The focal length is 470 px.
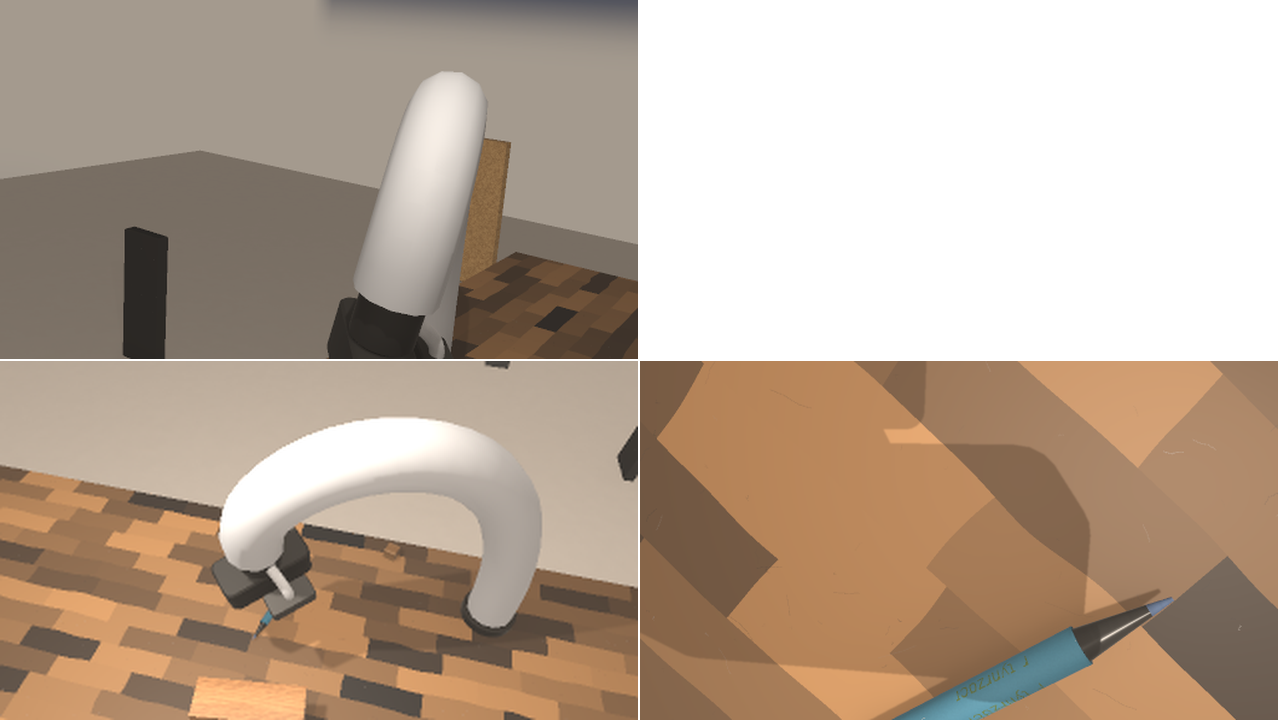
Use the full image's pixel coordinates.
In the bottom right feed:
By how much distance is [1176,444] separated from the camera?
150 millimetres

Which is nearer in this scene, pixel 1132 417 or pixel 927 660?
pixel 1132 417

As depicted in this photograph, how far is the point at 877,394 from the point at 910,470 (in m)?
0.028

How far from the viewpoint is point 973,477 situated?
0.161 m

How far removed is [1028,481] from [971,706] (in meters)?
0.080

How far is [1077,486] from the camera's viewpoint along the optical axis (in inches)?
6.17

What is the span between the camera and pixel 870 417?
0.530ft

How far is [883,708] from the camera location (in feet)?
0.607

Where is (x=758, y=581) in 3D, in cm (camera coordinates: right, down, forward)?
(-7.9, 1.6, 18.1)

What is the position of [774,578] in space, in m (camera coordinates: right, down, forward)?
(-0.072, 0.015, 0.180)

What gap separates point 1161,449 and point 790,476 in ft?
0.421

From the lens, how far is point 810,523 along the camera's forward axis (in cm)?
17.3

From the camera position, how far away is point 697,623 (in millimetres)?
189

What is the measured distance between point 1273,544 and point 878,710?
0.496 ft

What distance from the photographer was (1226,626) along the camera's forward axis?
6.29 inches

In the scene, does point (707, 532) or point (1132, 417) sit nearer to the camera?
point (1132, 417)
